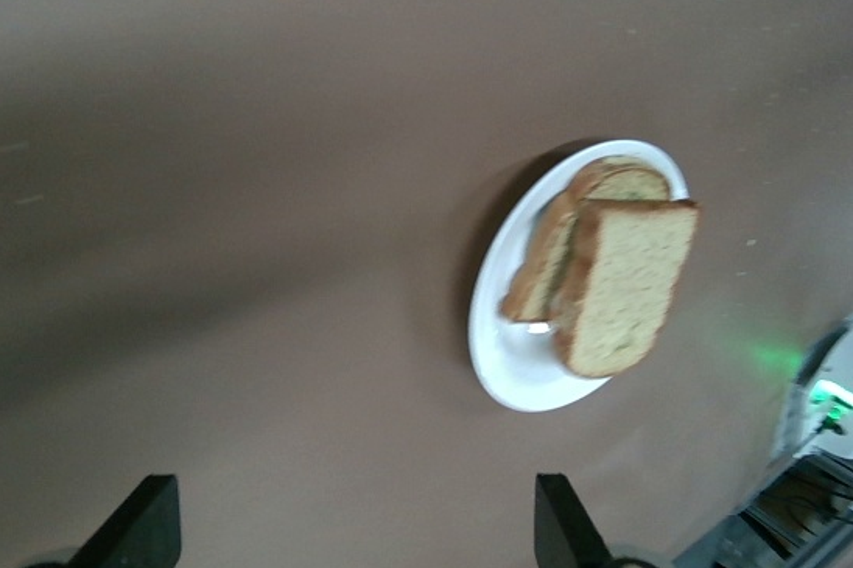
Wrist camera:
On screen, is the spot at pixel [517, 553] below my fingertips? Yes.
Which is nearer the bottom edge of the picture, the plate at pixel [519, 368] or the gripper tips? The gripper tips.
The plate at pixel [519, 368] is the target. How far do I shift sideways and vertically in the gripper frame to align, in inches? Right by 4.2 in, down by 2.0 in.
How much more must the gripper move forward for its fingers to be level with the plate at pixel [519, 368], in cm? 31.1 cm.
